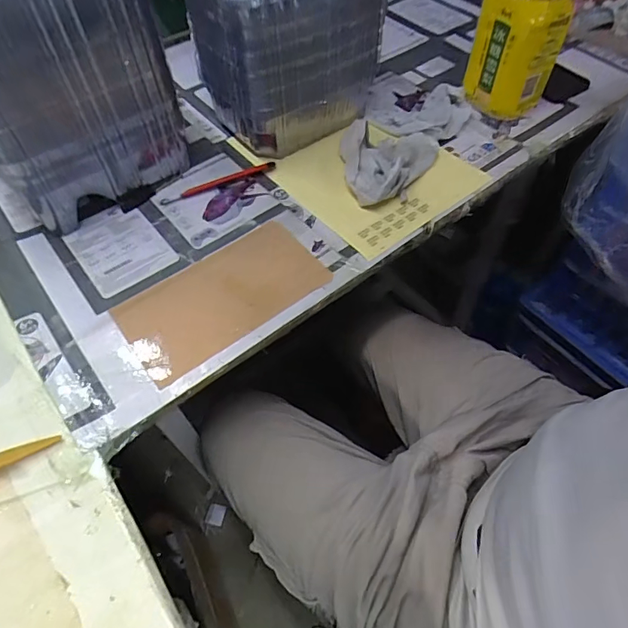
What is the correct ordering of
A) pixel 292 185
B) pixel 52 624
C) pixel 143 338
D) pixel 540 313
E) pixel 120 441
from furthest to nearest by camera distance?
pixel 540 313 → pixel 292 185 → pixel 143 338 → pixel 120 441 → pixel 52 624

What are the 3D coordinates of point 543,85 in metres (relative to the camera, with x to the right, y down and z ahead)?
(0.307, -0.305, 0.609)

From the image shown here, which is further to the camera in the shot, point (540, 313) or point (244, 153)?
point (540, 313)

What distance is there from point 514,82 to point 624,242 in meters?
0.256

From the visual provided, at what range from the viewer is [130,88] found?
47.5 centimetres

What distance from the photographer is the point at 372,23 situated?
1.842 ft

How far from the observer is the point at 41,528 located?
1.134 feet

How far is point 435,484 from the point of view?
1.730 ft

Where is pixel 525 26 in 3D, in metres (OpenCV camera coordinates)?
(0.245, -0.333, 0.529)

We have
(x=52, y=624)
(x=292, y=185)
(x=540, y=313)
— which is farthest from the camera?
(x=540, y=313)

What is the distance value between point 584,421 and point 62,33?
0.543 meters

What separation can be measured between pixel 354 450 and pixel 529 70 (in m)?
0.519

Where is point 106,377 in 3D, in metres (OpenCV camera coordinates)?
(-0.191, 0.058, 0.418)

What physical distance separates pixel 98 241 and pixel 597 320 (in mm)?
769

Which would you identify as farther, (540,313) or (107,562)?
(540,313)

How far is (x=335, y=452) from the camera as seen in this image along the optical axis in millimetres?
550

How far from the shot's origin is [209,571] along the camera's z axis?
0.997 metres

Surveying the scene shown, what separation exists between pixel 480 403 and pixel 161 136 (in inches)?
19.43

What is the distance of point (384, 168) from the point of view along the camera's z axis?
55.4cm

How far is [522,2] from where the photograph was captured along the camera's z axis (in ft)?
1.741

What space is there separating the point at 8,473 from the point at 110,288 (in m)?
0.197

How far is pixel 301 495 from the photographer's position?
0.489m

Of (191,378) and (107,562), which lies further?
(191,378)
